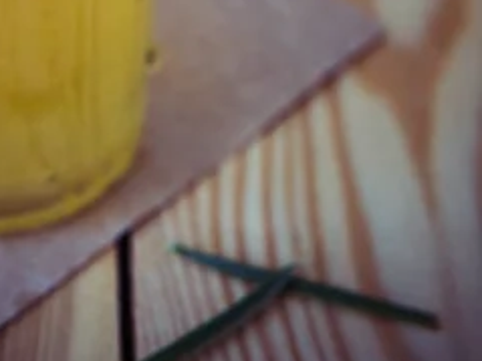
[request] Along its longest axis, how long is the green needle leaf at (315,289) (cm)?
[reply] approx. 4.2 centimeters
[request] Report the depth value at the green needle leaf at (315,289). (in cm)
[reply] approx. 32.7 centimeters
